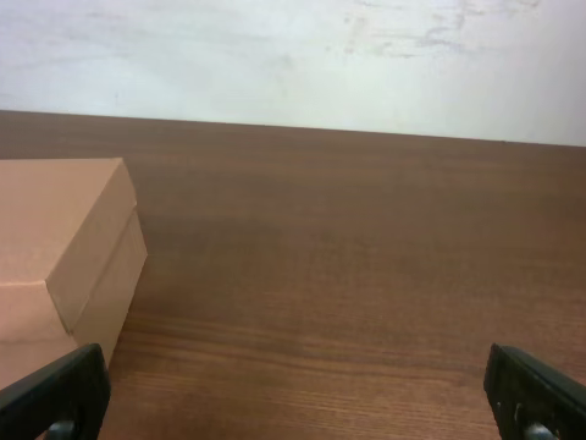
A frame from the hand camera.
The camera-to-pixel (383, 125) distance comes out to 603 mm.
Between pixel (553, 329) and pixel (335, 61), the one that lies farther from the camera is pixel (335, 61).
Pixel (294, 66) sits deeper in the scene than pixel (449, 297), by 235 mm.
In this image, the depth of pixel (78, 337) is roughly 229 mm.
